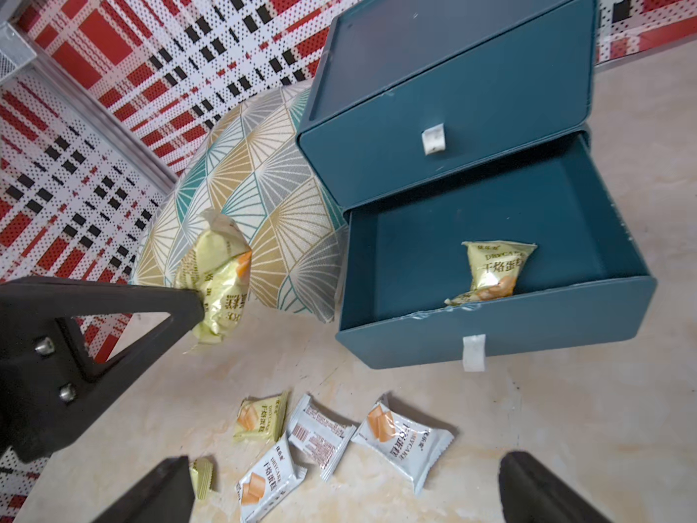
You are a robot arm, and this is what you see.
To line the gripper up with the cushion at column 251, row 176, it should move 0.116 metres left and 0.023 metres up.
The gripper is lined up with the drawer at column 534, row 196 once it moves 0.167 metres right and 0.028 metres up.
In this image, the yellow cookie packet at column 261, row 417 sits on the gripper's left.
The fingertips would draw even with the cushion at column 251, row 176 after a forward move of 0.369 metres.
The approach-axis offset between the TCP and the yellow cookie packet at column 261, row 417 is 0.226 metres.
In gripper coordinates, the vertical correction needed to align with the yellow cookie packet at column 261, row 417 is 0.210 metres down.
